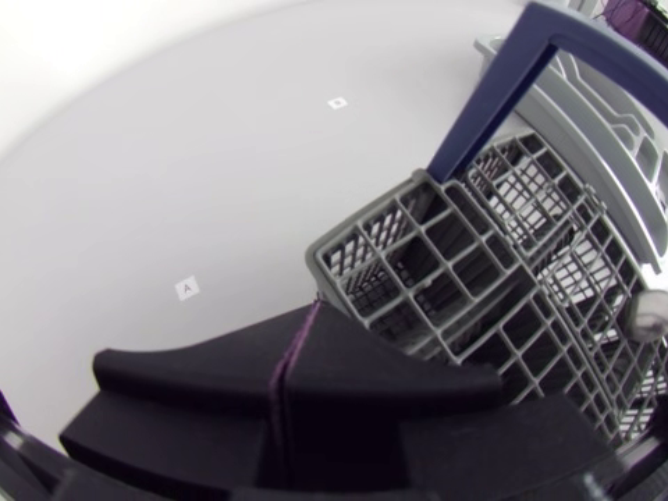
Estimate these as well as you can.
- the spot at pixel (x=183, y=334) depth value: 0.214 m.
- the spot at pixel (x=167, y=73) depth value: 0.334 m.
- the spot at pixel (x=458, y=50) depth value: 0.366 m.
